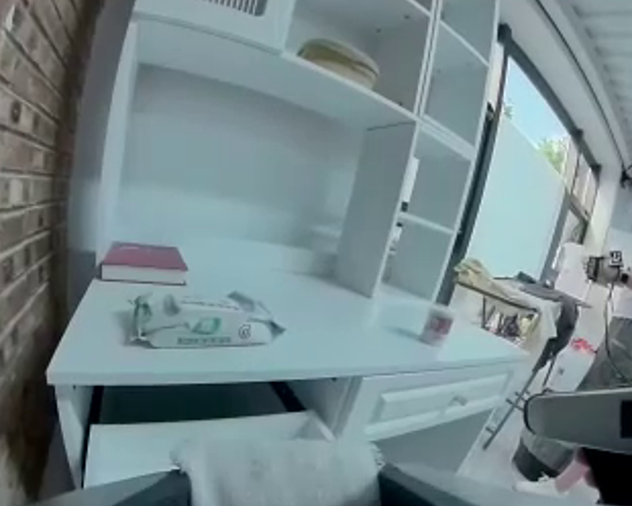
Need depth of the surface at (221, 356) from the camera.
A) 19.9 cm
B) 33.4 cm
B

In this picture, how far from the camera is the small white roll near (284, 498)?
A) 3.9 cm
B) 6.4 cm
B

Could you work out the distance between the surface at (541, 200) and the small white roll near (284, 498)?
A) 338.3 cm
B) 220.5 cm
A

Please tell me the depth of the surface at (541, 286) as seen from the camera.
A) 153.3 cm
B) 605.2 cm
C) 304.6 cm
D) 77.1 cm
A

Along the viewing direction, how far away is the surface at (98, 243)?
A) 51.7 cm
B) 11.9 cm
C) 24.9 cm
A

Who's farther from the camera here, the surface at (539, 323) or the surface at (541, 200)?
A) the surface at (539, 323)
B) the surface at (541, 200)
B

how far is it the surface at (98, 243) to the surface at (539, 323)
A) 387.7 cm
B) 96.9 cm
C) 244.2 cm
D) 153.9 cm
D

